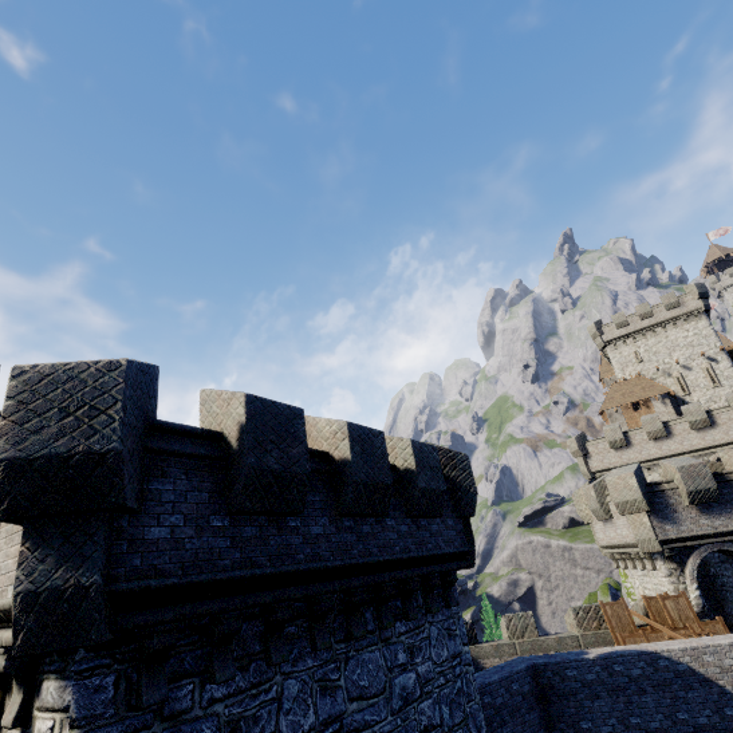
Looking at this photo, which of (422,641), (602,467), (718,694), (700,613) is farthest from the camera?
(602,467)

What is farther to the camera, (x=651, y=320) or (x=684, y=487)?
(x=651, y=320)

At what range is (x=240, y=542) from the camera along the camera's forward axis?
610cm

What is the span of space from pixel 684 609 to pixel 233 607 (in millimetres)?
21335

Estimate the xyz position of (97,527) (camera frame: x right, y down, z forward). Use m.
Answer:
(-3.07, 1.84, 4.58)

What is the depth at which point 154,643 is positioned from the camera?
15.6 ft

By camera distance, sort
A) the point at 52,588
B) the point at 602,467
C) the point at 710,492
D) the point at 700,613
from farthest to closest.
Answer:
the point at 602,467, the point at 710,492, the point at 700,613, the point at 52,588

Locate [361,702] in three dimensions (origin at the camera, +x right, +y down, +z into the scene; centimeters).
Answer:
(-12, 610, 737)

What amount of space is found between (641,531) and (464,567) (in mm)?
13779

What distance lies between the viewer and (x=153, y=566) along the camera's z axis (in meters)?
4.98

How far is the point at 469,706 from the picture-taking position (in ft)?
32.7

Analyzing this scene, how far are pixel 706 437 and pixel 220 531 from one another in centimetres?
4227

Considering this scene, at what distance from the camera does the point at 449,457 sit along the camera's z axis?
42.0ft

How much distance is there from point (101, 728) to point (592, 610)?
21.0 metres

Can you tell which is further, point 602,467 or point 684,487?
point 602,467

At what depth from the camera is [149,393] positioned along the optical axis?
5.85 m

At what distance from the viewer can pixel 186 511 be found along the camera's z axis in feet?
18.4

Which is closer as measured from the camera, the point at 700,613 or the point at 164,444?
the point at 164,444

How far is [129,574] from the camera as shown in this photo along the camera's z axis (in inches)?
186

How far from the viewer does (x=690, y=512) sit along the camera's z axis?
2043cm

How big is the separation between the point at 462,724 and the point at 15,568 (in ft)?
32.5

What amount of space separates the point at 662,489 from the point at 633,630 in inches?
257

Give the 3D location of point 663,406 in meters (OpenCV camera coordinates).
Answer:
(31.20, 4.60, 47.12)
